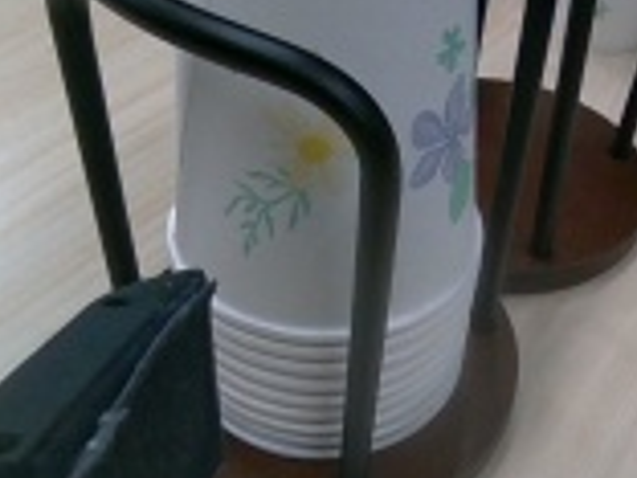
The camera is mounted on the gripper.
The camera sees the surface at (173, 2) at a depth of 13.3 cm.
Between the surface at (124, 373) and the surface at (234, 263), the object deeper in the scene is the surface at (234, 263).
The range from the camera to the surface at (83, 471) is 7.1 cm.
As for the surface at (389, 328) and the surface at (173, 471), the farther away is the surface at (389, 328).
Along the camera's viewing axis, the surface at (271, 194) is 16.8 cm out.
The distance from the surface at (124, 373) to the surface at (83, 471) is 1.1 cm.
